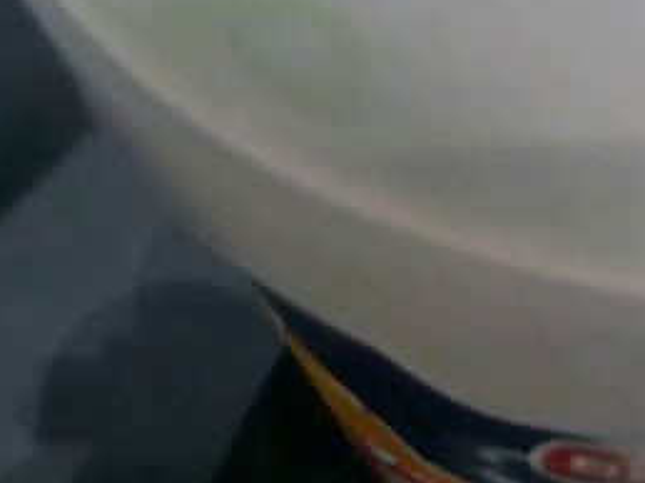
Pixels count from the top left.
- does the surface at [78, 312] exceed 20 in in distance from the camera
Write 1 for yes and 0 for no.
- 0
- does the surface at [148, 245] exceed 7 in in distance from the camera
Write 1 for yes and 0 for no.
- 1
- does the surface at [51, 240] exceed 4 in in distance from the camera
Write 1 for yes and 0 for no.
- 1
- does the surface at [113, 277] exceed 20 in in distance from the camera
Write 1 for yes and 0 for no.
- 0
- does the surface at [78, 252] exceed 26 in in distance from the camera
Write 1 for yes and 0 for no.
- 0
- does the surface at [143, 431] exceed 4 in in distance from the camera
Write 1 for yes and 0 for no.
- 1
